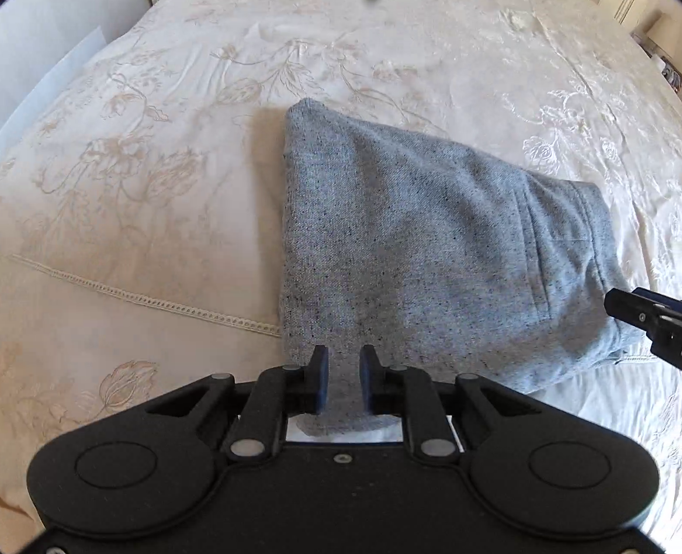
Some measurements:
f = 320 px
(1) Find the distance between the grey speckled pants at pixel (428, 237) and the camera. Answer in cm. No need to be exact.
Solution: 19 cm
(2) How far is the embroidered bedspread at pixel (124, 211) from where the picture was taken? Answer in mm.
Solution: 194 mm
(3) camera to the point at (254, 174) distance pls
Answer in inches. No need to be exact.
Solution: 8 in
